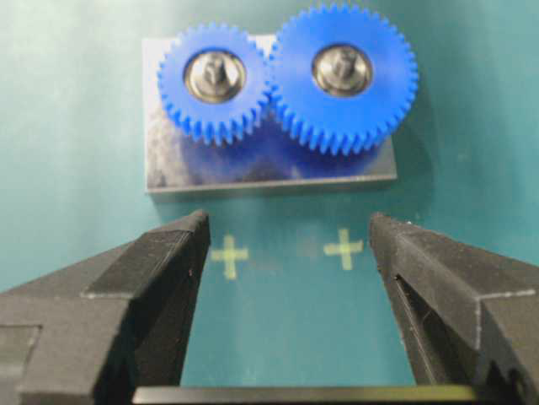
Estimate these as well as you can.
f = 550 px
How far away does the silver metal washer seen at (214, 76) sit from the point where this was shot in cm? about 28.6 centimetres
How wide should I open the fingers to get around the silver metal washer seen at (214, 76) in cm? about 3.3 centimetres
